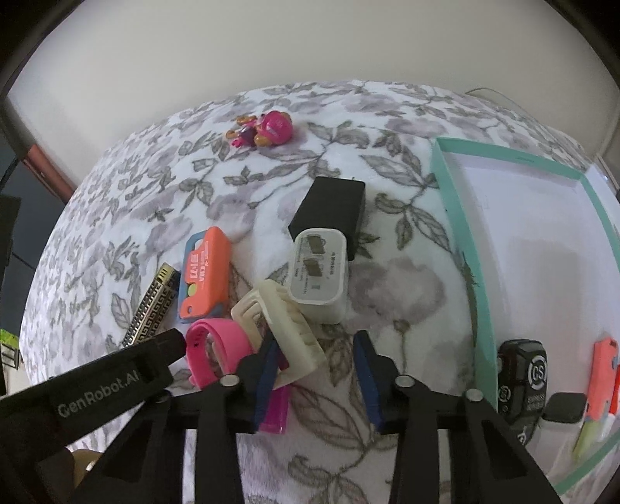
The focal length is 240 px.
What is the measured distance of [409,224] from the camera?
167 mm

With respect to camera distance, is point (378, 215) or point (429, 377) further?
point (378, 215)

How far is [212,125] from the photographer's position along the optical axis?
0.303 meters

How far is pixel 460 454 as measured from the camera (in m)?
0.045

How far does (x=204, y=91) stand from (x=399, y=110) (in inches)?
16.47

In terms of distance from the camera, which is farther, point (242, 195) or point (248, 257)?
point (242, 195)

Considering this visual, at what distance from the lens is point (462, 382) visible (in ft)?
0.379

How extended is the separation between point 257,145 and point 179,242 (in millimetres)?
133

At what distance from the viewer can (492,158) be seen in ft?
0.538

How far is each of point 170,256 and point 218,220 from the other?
5.8 cm

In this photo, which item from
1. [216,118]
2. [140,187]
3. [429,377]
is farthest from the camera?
[216,118]

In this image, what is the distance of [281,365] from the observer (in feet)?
0.364

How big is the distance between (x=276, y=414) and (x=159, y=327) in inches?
4.84

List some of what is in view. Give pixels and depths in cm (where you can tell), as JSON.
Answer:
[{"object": "pink band", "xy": [217, 351]}, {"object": "cream clip", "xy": [281, 330], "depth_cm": 11.1}, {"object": "floral cloth", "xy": [388, 279], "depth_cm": 15.3}, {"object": "teal tray", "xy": [463, 248], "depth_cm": 13.7}, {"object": "white charger", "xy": [320, 275], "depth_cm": 11.6}]

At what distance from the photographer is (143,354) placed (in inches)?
2.68

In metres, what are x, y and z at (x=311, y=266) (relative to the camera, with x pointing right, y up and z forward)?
(-0.001, 0.003, 0.117)

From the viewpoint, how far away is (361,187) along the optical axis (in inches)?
6.15

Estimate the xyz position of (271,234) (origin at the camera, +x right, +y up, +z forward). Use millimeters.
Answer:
(-34, 30, 184)
